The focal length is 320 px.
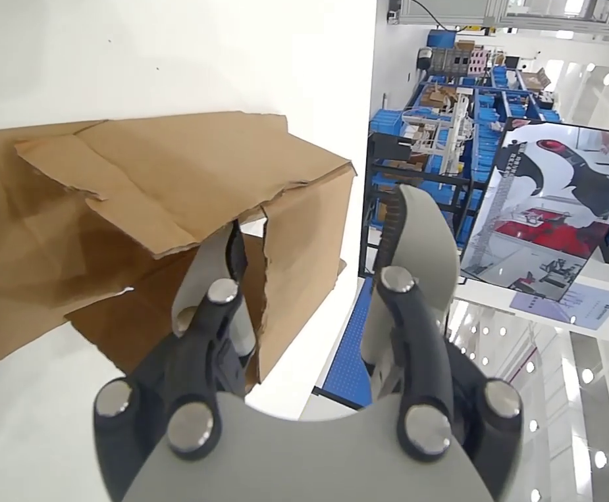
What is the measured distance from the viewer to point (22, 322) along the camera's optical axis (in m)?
0.137

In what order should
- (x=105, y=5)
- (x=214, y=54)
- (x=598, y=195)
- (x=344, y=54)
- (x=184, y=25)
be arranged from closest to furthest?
(x=105, y=5)
(x=184, y=25)
(x=214, y=54)
(x=344, y=54)
(x=598, y=195)

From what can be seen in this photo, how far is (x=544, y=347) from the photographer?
458.9cm

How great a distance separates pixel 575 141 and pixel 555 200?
42.7cm

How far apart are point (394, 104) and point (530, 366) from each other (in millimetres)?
4442

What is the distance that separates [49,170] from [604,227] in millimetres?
2902

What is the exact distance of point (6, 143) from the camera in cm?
11.1

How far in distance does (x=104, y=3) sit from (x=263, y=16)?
0.377 ft

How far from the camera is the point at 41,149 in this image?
11.6 cm

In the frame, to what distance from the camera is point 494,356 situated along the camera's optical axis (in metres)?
5.291

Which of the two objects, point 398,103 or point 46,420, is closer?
point 46,420

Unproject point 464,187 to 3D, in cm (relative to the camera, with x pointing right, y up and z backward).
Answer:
(120.5, 47.1, -232.2)

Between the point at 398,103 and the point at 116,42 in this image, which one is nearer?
the point at 116,42

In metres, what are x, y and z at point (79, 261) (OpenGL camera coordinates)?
(-0.101, -0.005, -0.148)

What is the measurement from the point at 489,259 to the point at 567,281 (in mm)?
640

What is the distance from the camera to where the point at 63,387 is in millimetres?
168

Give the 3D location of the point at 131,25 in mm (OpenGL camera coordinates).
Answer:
(-79, 100, -133)

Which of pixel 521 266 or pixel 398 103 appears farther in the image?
pixel 398 103

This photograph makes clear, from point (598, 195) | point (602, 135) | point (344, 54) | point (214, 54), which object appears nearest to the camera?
point (214, 54)

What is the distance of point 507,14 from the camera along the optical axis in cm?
231.3

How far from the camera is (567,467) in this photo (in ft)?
12.828

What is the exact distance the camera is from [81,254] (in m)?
0.147

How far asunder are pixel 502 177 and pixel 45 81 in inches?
95.90
